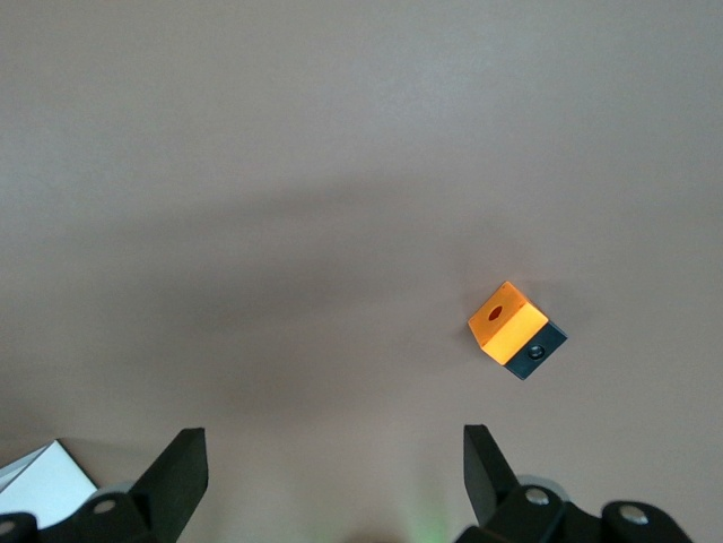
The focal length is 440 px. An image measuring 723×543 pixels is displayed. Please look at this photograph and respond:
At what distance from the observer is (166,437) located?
1.983 ft

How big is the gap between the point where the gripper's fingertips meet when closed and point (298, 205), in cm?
37.3

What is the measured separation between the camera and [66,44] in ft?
1.493

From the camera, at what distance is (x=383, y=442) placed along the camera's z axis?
1.980ft

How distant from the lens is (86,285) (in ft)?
1.764

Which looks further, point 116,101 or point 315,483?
point 315,483

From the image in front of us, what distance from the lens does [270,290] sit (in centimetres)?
53.6

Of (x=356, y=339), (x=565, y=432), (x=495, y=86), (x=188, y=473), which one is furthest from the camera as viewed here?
(x=565, y=432)

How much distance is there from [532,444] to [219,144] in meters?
0.559

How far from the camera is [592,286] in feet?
1.737

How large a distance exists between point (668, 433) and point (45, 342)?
841mm

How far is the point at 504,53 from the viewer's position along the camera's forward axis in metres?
0.452

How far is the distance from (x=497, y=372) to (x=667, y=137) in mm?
333

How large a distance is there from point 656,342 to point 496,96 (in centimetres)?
37.0

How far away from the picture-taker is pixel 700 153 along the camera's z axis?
0.480 metres

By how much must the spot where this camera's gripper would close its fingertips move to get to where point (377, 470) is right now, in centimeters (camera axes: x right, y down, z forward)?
(3.0, 21.9, 45.4)

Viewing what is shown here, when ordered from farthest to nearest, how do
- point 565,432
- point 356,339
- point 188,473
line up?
point 565,432 > point 356,339 > point 188,473

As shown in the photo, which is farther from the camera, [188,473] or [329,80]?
[329,80]

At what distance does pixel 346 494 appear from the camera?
63.3 cm

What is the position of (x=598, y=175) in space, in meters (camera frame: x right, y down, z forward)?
(0.264, -0.110, 0.489)

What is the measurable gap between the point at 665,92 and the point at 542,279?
23.6 cm

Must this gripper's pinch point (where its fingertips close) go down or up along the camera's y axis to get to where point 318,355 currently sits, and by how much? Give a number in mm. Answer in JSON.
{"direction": "down", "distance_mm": 46}

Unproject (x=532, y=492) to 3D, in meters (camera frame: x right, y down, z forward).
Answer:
(0.040, 0.052, 0.102)

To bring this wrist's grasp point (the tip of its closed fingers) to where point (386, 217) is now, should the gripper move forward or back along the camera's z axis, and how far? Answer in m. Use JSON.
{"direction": "forward", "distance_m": 0.343}

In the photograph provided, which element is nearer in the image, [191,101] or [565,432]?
[191,101]

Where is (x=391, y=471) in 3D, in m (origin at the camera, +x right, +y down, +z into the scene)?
(0.039, 0.281, 0.619)

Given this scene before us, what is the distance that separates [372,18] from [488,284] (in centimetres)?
32.0
